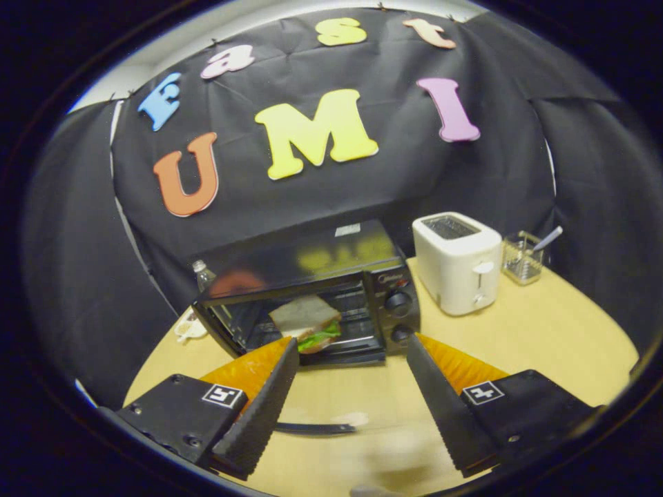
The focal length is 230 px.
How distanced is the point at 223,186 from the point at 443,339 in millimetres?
790

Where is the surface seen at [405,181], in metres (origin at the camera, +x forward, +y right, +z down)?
(0.621, 0.222, -0.235)

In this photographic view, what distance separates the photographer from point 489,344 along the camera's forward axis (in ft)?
0.88

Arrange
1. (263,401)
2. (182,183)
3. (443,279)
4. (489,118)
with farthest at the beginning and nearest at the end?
(182,183), (489,118), (443,279), (263,401)

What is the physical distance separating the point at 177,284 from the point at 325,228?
2.442 ft

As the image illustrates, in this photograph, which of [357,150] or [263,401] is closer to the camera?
[263,401]

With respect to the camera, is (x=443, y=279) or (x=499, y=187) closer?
(x=443, y=279)

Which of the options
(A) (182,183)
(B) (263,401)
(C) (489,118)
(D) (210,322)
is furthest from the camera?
(A) (182,183)

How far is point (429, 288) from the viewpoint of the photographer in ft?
1.49

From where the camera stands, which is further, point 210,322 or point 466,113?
point 466,113

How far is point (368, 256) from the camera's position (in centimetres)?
29.4

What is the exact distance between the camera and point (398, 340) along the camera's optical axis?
290 millimetres

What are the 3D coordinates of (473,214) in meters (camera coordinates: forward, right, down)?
(0.633, 0.481, -0.136)

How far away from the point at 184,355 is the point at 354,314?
1.598ft

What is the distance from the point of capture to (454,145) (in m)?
0.56

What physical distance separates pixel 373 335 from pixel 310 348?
112mm

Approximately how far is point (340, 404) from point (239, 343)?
20.8 cm

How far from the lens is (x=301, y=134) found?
1.986 ft

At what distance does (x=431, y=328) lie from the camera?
0.36m

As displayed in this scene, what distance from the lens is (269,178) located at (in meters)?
0.66

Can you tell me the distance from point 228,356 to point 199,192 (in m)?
0.63

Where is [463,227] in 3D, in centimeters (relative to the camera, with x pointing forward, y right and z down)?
(40.4, 27.6, -5.2)

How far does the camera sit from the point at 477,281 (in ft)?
1.06
